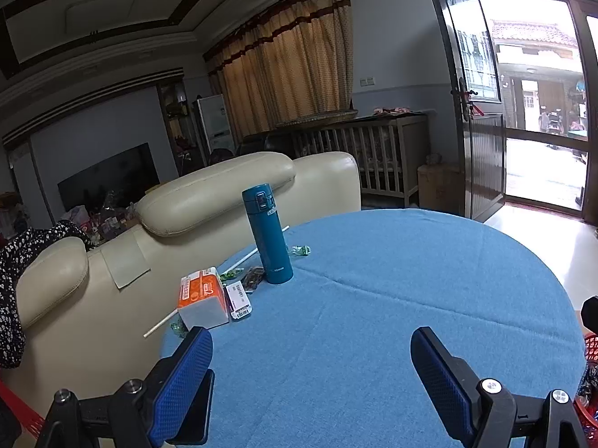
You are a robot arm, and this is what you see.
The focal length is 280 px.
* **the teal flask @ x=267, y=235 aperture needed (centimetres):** 6.2
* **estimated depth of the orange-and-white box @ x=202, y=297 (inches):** 19.3
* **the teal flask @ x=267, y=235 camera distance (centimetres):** 56.7
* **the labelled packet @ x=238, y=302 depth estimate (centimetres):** 55.4
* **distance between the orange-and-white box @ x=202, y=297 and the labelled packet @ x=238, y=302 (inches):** 3.4
